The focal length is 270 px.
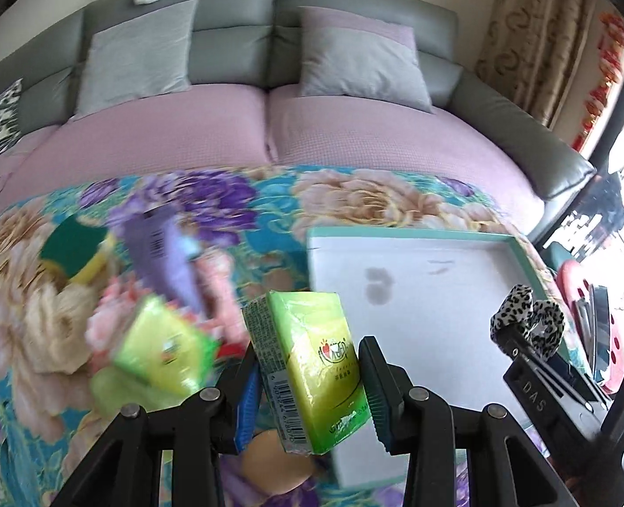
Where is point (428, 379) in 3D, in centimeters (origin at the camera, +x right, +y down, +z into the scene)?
(10.3, 10.8, 20.2)

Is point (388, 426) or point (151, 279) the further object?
point (151, 279)

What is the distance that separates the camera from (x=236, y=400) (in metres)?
0.071

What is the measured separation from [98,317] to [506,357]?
362 millimetres

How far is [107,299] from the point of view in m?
0.156

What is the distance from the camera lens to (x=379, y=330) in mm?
229

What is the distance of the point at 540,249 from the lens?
836mm

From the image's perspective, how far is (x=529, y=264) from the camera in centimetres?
27.3

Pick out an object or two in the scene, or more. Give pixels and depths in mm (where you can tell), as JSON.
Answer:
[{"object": "pink cover", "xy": [207, 143], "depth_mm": 421}, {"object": "purple tube", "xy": [167, 254], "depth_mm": 162}, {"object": "green tissue pack", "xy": [308, 364], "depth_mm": 90}, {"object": "green-yellow sponge", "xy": [76, 247]}]

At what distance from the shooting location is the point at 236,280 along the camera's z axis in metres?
0.248

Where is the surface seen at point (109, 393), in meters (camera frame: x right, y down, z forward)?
(-0.133, 0.087, 0.121)

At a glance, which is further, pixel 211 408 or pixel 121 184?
pixel 121 184

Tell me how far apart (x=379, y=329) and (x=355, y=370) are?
0.439 ft

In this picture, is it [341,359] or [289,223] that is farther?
[289,223]

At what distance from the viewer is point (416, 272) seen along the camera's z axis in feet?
0.903

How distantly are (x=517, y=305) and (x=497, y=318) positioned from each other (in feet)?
0.066

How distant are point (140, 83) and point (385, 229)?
29.90 inches

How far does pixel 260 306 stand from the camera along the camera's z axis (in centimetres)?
9.5
